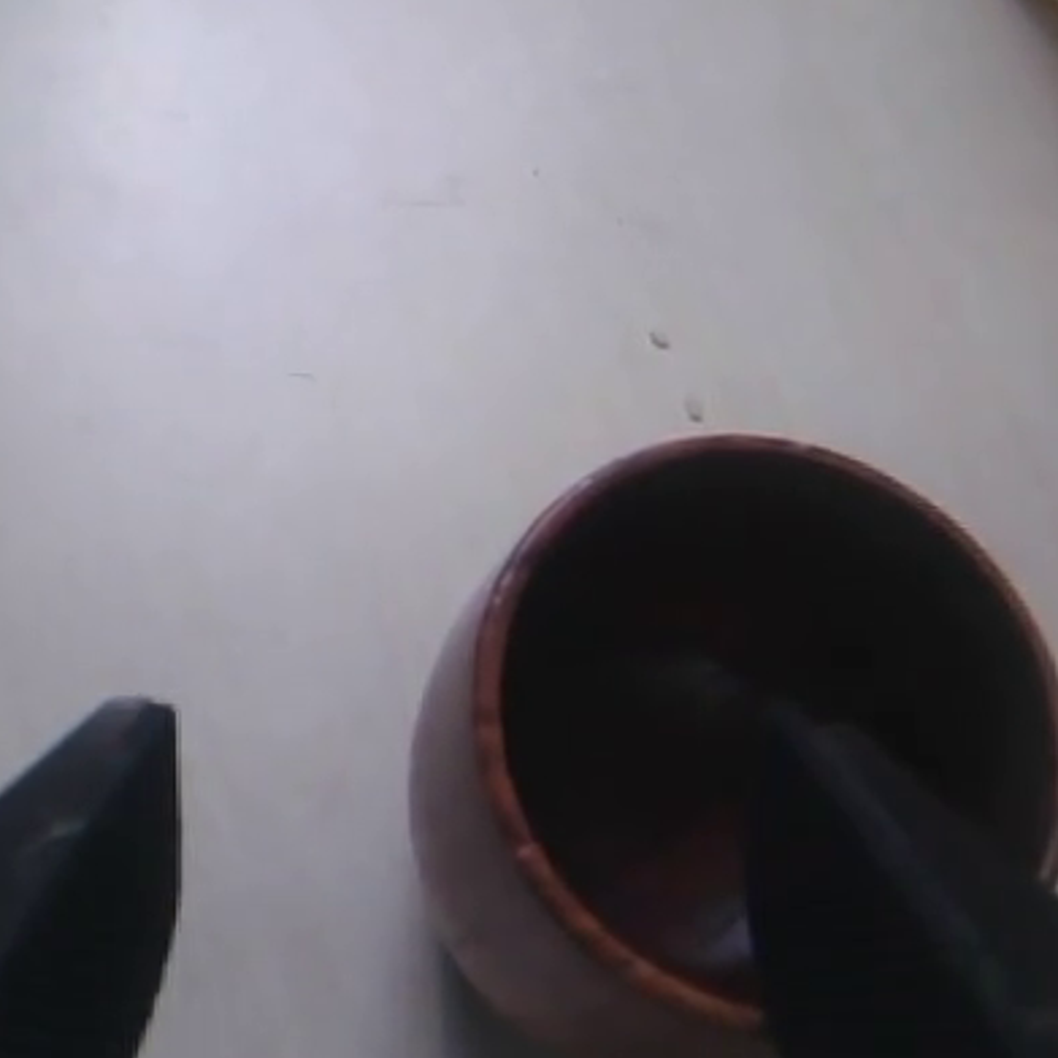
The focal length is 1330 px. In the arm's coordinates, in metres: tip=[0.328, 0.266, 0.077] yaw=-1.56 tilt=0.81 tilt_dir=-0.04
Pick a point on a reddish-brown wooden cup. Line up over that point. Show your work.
Reddish-brown wooden cup: at (553, 918)
Going straight down, the gripper lands at: (456, 841)
Gap right in the image ≈ 0.010 m
Gap up in the image ≈ -0.008 m
Image right, in the arm's axes = (cos(yaw), sin(yaw)) = (cos(-1.56), sin(-1.56)) = (0.011, -1.000)
Image up, in the arm's axes = (-sin(yaw), cos(yaw)) = (1.000, 0.011)
Move = gap right × image right + gap up × image up = 0.010 × (0.011, -1.000) + (-0.008) × (1.000, 0.011) = (-0.008, -0.010) m
New position = tip + move = (0.328, 0.266) + (-0.008, -0.010) = (0.320, 0.256) m
Distance to move = √((-0.008)² + (-0.010)²) = 0.013 m
Lined up before moving (within 0.02 m)? 0.013 < 0.02, so yes
